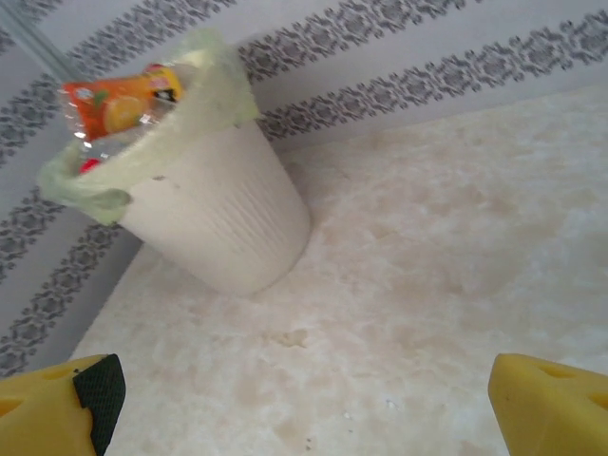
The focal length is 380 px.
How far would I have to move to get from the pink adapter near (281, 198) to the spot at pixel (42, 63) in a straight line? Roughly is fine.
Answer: The camera can't see the pink adapter from here.
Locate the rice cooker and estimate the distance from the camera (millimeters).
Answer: This image doesn't seem to have a rice cooker in it.
